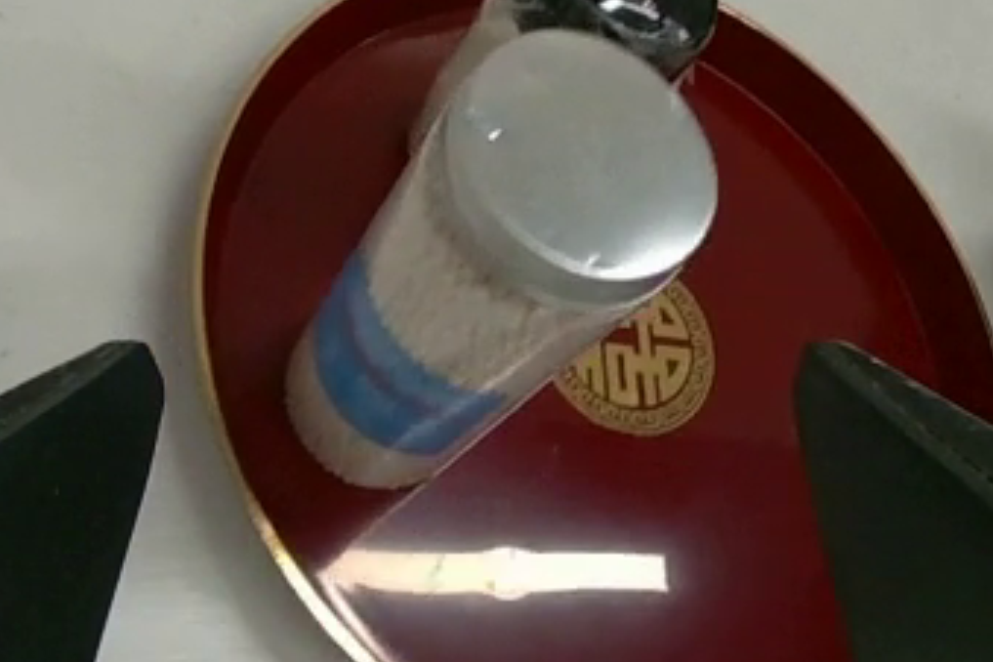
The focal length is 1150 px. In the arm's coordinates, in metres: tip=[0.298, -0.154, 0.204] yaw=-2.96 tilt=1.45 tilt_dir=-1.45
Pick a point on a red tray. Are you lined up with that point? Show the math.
Red tray: pixel (765, 604)
Where the gripper would land, going straight down: (185, 659)
Gap right in the picture ≈ 0.180 m
Gap up in the picture ≈ 0.030 m
Picture right, in the arm's axes = (cos(yaw), sin(yaw)) = (cos(-2.96), sin(-2.96)) = (-0.984, -0.181)
Picture up, in the arm's axes = (-sin(yaw), cos(yaw)) = (0.181, -0.984)
Move = gap right · picture right + gap up · picture up = 0.180 · (-0.984, -0.181) + 0.030 · (0.181, -0.984) = (-0.172, -0.062) m
Target = tip + move = (0.298, -0.154) + (-0.172, -0.062) = (0.126, -0.216) m
Length of the move = √((-0.172)² + (-0.062)²) = 0.183 m
Lined up (within 0.02 m)? 0.183 ≥ 0.02, so no
